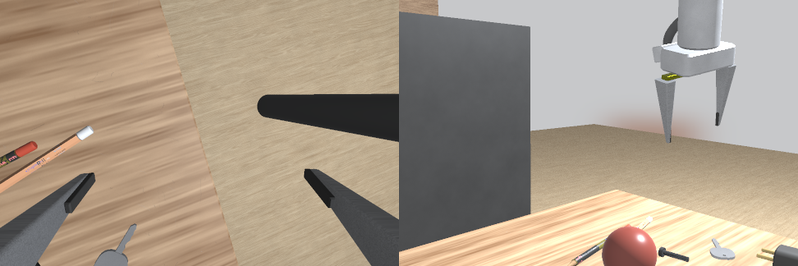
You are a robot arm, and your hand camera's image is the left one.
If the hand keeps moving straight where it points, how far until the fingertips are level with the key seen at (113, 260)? 8.4 cm
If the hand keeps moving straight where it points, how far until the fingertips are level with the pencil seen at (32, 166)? 8.7 cm
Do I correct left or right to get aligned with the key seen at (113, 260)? Left
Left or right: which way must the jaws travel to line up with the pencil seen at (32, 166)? Left
